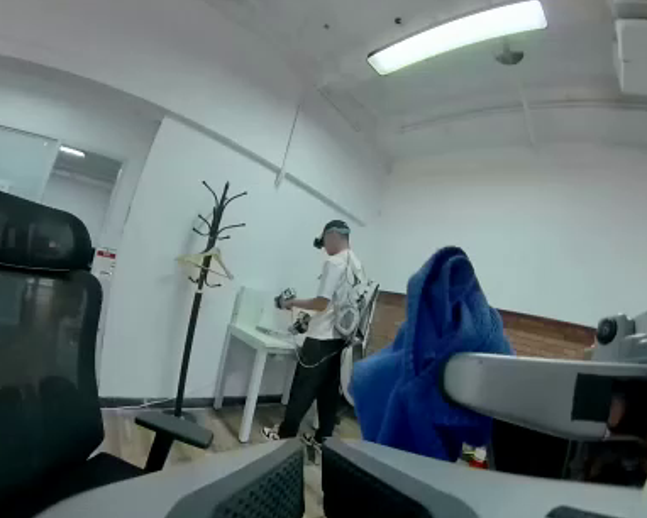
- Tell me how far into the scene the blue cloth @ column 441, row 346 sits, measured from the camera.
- Roughly 12 cm
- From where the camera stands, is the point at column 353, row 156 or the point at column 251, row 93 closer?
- The point at column 251, row 93
